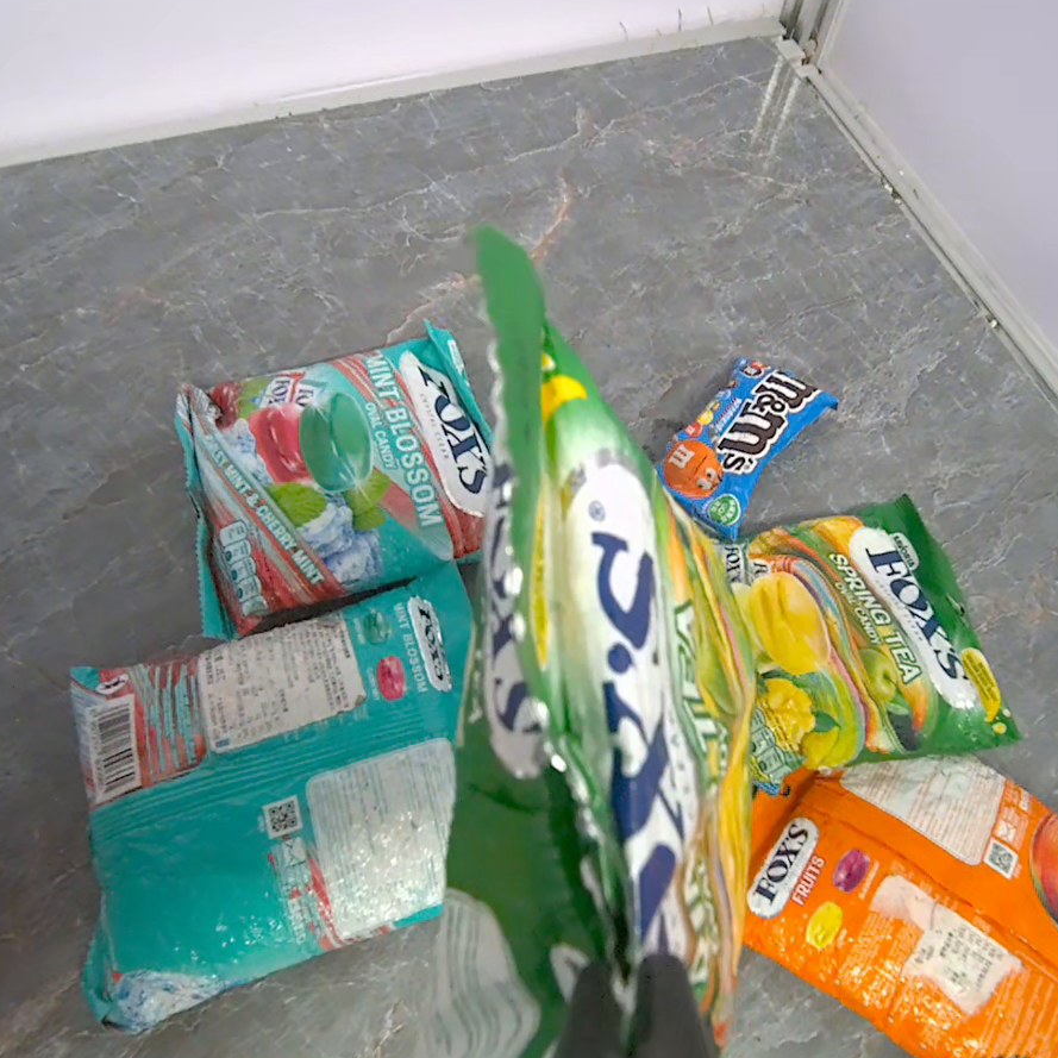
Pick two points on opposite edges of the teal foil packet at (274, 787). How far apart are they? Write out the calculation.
Real size ≈ 11.9 cm
Edges: (233, 642), (321, 953)
Apparent size = √((321 - 233)² + (953 - 642)²) = 323 px
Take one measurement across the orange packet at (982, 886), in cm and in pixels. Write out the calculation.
Real size ≈ 11.5 cm
Edges: (874, 1023), (1045, 808)
Apparent size = √((1045 - 874)² + (1023 - 808)²) = 275 px
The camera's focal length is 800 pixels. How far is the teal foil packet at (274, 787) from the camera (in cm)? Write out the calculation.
Depth = focal length × real size / apparent size = 800 × 11.9 / 323 = 29.5 cm
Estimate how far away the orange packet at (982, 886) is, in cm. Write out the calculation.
Depth = focal length × real size / apparent size = 800 × 11.5 / 275 = 33.5 cm
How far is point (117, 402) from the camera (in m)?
0.401
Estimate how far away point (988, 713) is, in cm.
36.6
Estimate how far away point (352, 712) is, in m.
0.322
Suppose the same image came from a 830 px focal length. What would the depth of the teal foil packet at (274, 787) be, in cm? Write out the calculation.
Depth = focal length × real size / apparent size = 830 × 11.9 / 323 = 30.6 cm
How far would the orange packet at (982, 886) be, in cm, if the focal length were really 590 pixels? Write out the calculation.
Depth = focal length × real size / apparent size = 590 × 11.5 / 275 = 24.7 cm
